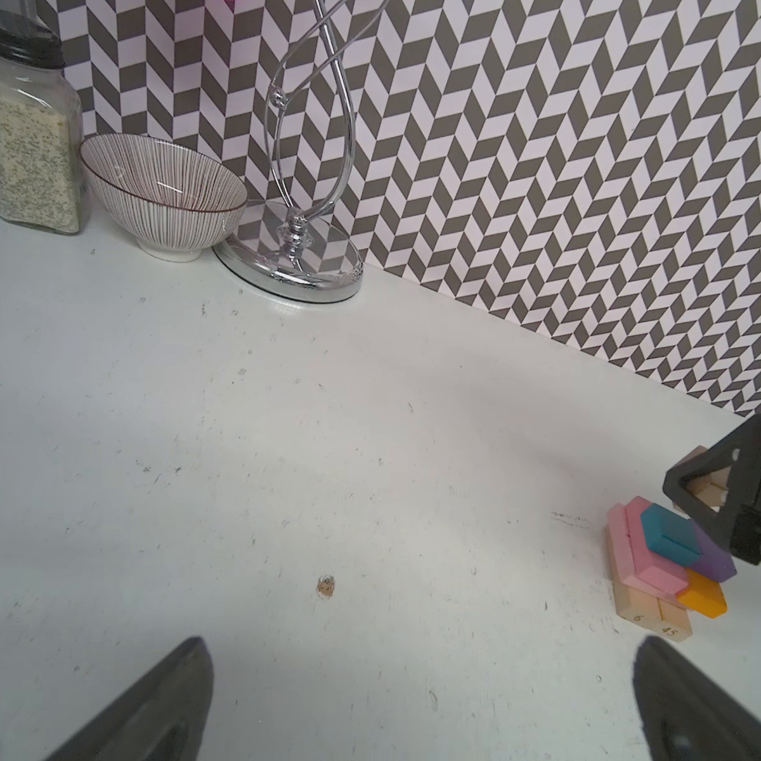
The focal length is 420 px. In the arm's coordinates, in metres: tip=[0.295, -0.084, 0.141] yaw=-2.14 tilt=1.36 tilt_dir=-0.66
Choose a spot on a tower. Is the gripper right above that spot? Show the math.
Tower: pixel (661, 560)
Where the gripper would land: below the image
Gap right in the image: about 0.211 m
Gap up in the image: about 0.119 m
Image right, in the arm's axes = (cos(yaw), sin(yaw)) = (cos(-2.14), sin(-2.14)) = (-0.539, -0.842)
Image up, in the arm's axes = (-sin(yaw), cos(yaw)) = (0.842, -0.539)
Move = gap right * image right + gap up * image up = 0.211 * (-0.539, -0.842) + 0.119 * (0.842, -0.539) = (-0.014, -0.242) m
Target = tip + move = (0.295, -0.084) + (-0.014, -0.242) = (0.281, -0.326) m
Distance to move = sqrt((-0.014)^2 + (-0.242)^2) = 0.242 m
Lined up (within 0.02 m)? 0.242 >= 0.02, so no
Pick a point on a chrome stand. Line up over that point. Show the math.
Chrome stand: pixel (292, 270)
Where the gripper would land: below the image
Gap right in the image: about -0.077 m
Gap up in the image: about 0.335 m
Image right, in the arm's axes = (cos(yaw), sin(yaw)) = (cos(-2.14), sin(-2.14)) = (-0.539, -0.842)
Image up, in the arm's axes = (-sin(yaw), cos(yaw)) = (0.842, -0.539)
Move = gap right * image right + gap up * image up = -0.077 * (-0.539, -0.842) + 0.335 * (0.842, -0.539) = (0.324, -0.116) m
Target = tip + move = (0.295, -0.084) + (0.324, -0.116) = (0.619, -0.200) m
Distance to move = sqrt(0.324^2 + (-0.116)^2) = 0.344 m
Lined up before the move (within 0.02 m)? 0.344 >= 0.02, so no
